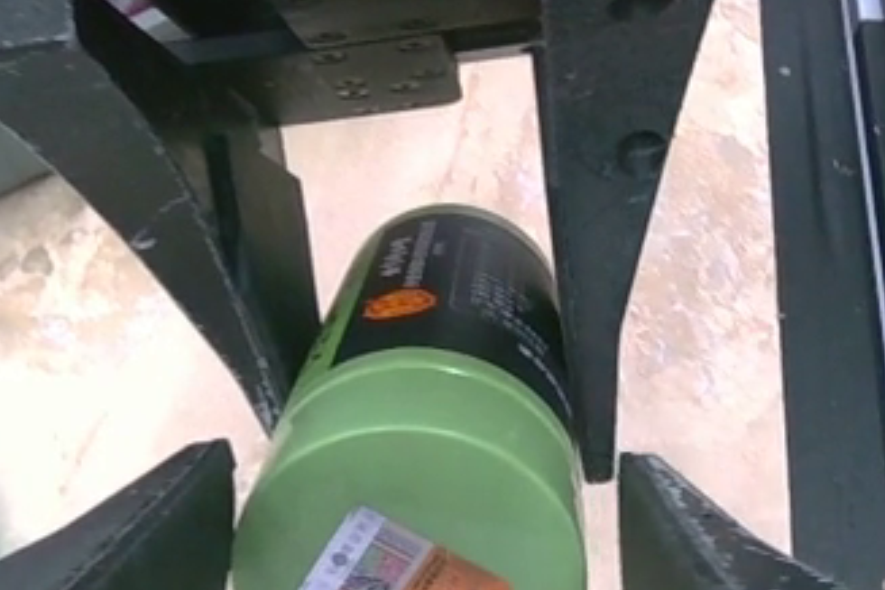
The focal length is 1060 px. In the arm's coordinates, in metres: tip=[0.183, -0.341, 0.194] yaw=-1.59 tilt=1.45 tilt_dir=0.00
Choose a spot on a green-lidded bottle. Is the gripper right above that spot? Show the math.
Green-lidded bottle: at (407, 564)
Where the gripper would land: (424, 483)
Error right in the picture ≈ -0.002 m
Error up in the picture ≈ -0.012 m
Picture right, in the arm's axes = (cos(yaw), sin(yaw)) = (cos(-1.59), sin(-1.59)) = (-0.019, -1.000)
Picture up, in the arm's axes = (-sin(yaw), cos(yaw)) = (1.000, -0.019)
Move = error right × picture right + error up × picture up = -0.002 × (-0.019, -1.000) + (-0.012) × (1.000, -0.019) = (-0.012, 0.002) m
Goal = tip + move = (0.183, -0.341) + (-0.012, 0.002) = (0.171, -0.339) m
Distance to move = √((-0.012)² + 0.002²) = 0.012 m
Lined up (within 0.02 m)? 0.012 < 0.02, so yes
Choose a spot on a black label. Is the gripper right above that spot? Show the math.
Black label: at (456, 285)
Where the gripper would land: (424, 483)
Error right in the picture ≈ 0.002 m
Error up in the picture ≈ 0.044 m
Picture right, in the arm's axes = (cos(yaw), sin(yaw)) = (cos(-1.59), sin(-1.59)) = (-0.019, -1.000)
Picture up, in the arm's axes = (-sin(yaw), cos(yaw)) = (1.000, -0.019)
Move = error right × picture right + error up × picture up = 0.002 × (-0.019, -1.000) + 0.044 × (1.000, -0.019) = (0.044, -0.003) m
Goal = tip + move = (0.183, -0.341) + (0.044, -0.003) = (0.227, -0.344) m
Distance to move = √(0.044² + (-0.003)²) = 0.044 m
Lined up (within 0.02 m)? 0.044 ≥ 0.02, so no
